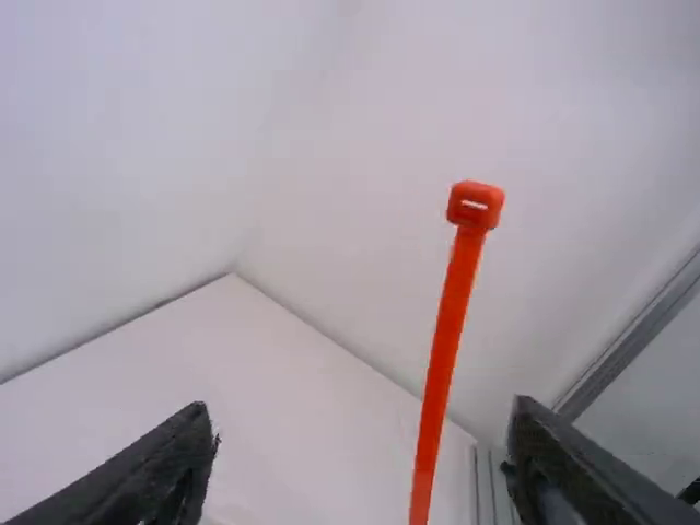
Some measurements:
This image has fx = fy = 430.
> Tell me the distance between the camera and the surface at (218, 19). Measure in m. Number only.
0.528
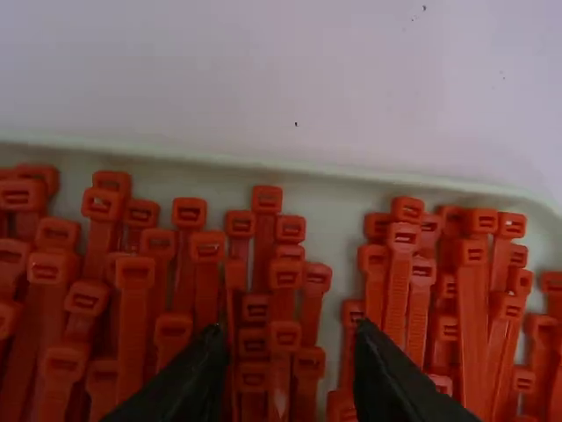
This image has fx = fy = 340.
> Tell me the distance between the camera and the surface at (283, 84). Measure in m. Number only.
0.116
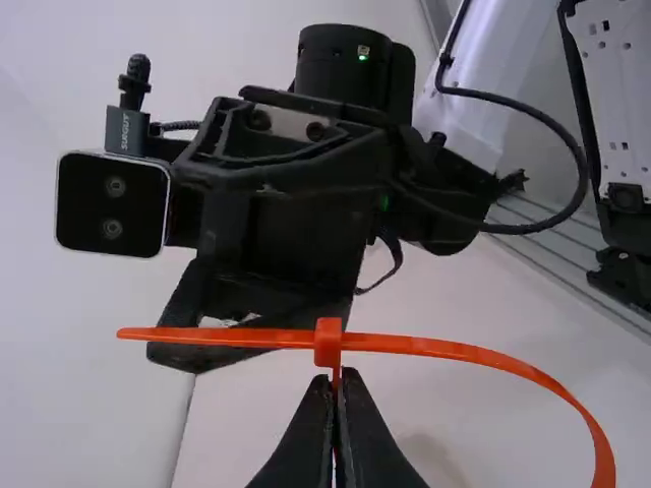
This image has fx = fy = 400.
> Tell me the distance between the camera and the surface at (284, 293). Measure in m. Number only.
0.149
